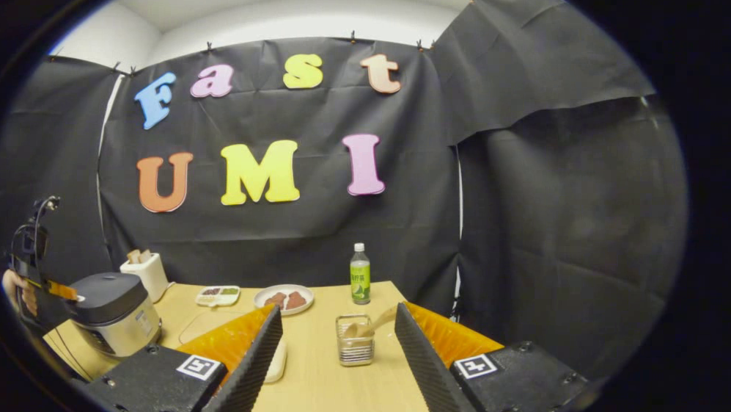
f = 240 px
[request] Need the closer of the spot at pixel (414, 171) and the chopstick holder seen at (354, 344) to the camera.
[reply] The chopstick holder seen at (354, 344)
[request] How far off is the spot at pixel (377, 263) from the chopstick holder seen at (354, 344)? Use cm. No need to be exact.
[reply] 66 centimetres
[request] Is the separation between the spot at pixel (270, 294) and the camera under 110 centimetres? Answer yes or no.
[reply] Yes
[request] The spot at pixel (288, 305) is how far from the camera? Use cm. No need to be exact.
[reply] 65 centimetres
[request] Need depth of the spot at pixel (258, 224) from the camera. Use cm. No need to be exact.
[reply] 94 centimetres
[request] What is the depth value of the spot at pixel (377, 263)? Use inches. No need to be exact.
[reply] 41 inches
